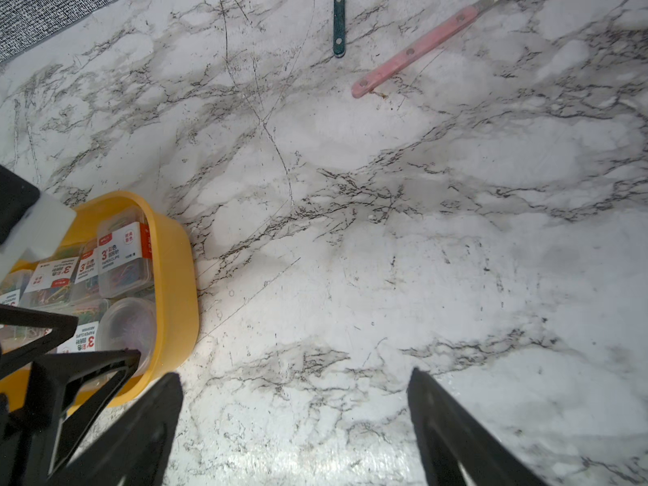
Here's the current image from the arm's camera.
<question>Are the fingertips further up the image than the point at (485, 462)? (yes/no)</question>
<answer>Yes.</answer>
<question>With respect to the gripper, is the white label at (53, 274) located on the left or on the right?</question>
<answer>Left.</answer>
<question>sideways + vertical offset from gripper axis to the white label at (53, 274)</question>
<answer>Left 25.0 cm / down 7.0 cm.</answer>
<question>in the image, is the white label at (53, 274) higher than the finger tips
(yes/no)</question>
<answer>Yes.</answer>
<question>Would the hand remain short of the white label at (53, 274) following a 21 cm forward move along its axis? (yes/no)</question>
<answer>No.</answer>
